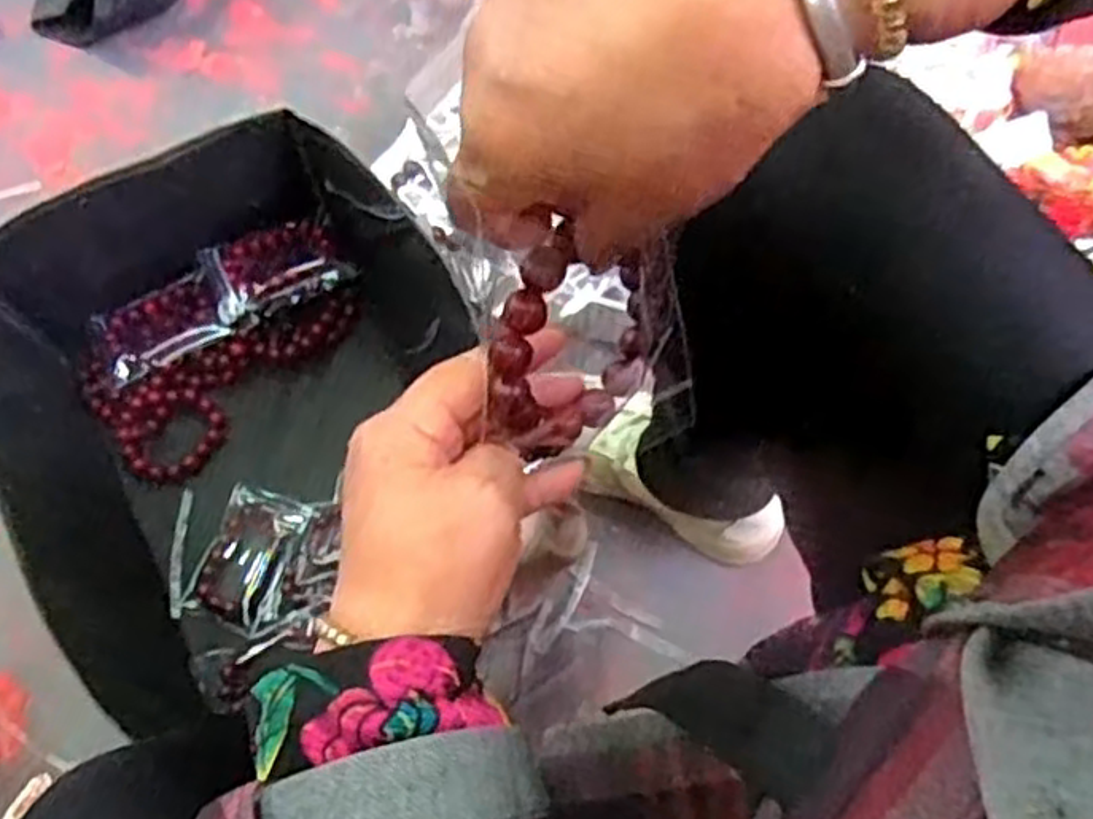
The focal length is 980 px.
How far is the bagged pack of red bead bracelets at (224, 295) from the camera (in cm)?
85.4
